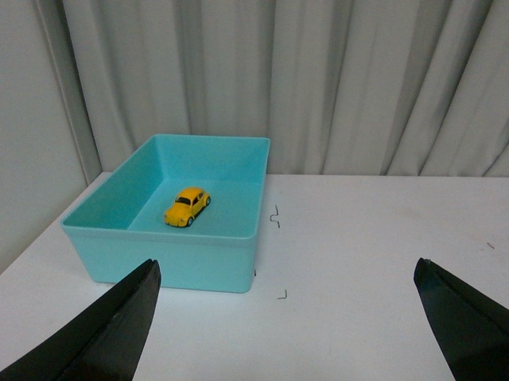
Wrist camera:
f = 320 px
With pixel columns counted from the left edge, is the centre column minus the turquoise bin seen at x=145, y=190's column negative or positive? Positive.
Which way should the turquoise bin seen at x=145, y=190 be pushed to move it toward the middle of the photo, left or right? Right.
